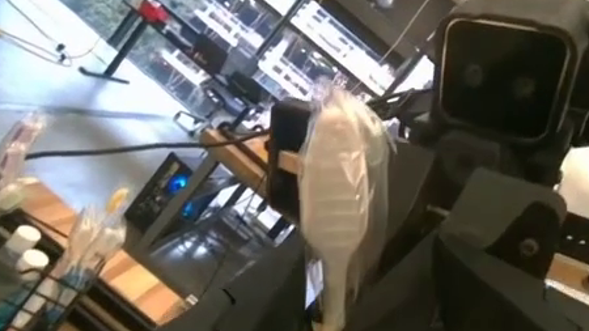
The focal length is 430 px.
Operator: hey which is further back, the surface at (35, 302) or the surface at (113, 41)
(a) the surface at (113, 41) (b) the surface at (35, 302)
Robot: a
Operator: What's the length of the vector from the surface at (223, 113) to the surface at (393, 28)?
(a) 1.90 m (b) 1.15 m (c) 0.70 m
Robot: a
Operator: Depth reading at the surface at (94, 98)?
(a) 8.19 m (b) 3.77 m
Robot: b
